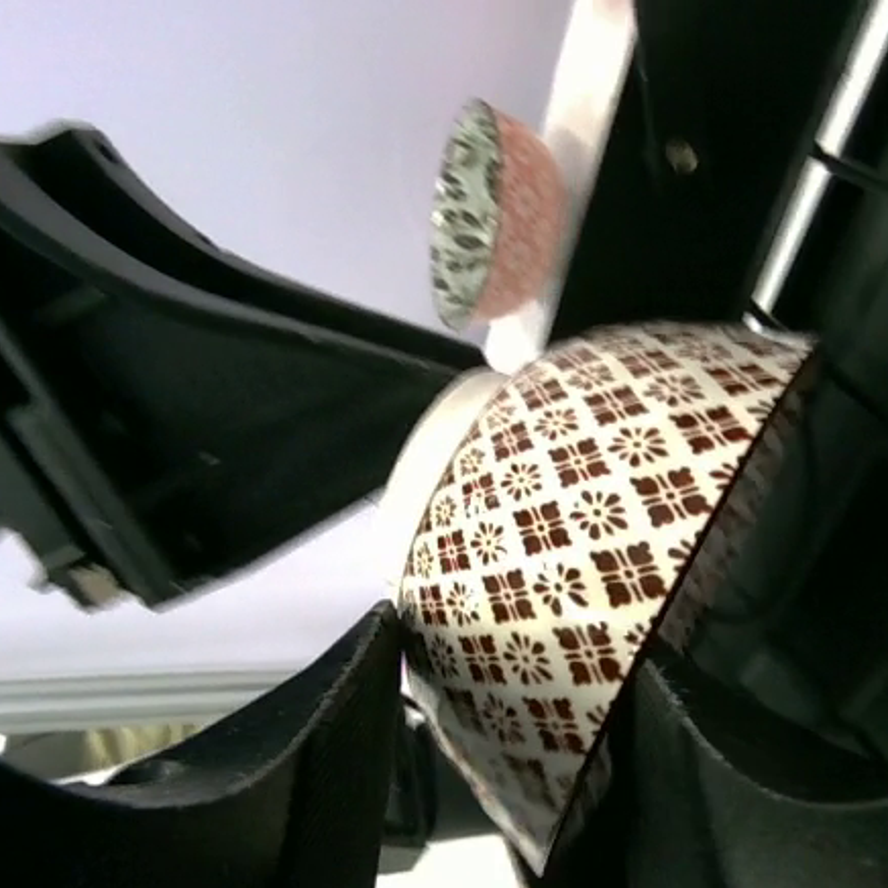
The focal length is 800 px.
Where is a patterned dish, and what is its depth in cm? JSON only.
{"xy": [573, 504], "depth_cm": 11.6}
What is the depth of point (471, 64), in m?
0.480
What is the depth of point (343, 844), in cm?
10.0
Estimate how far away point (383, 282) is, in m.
0.555
